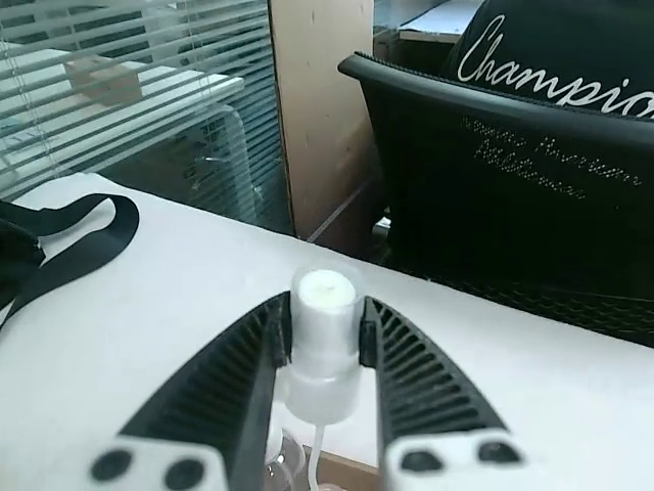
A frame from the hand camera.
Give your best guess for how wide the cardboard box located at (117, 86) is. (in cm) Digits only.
6.3
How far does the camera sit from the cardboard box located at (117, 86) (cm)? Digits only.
86.1
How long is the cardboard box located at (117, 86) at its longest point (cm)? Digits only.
15.0
